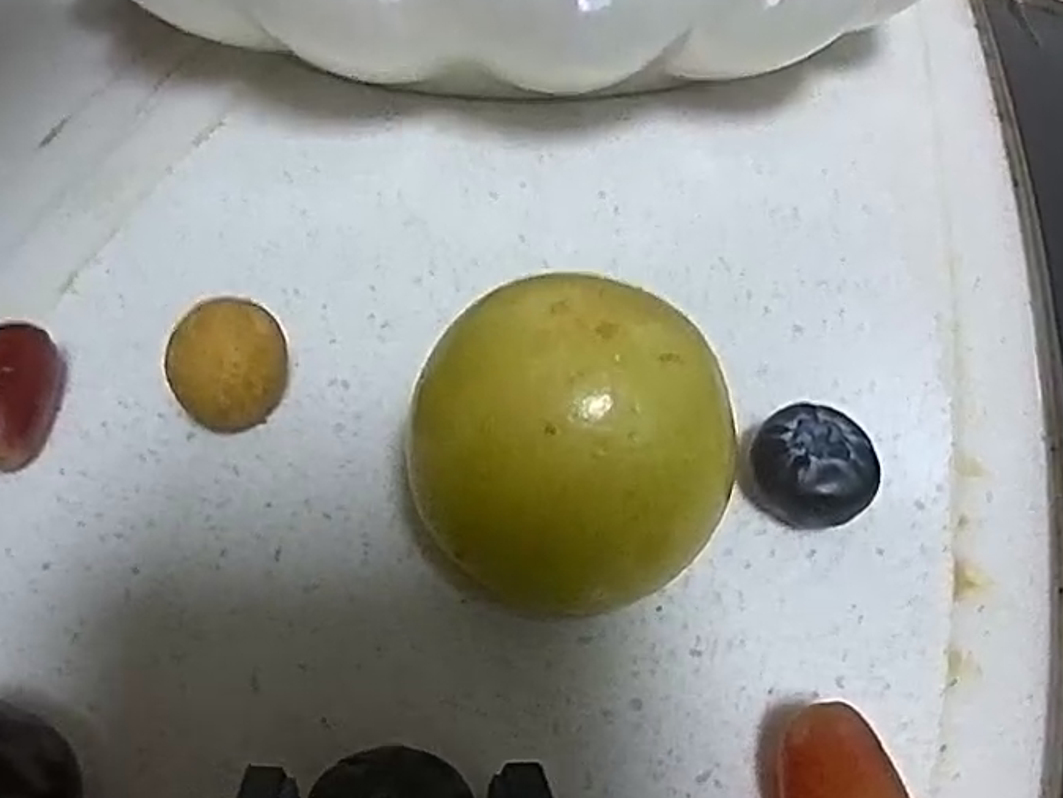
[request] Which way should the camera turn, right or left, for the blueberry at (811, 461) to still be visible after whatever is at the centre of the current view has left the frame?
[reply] right
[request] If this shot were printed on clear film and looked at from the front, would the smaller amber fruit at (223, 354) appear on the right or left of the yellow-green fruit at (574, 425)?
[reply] left
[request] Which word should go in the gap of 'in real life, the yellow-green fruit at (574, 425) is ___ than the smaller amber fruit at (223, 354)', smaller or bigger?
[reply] bigger
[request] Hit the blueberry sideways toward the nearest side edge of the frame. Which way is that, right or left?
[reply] right
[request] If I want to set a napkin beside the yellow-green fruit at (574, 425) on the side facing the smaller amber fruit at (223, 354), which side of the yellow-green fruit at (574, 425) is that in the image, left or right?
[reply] left
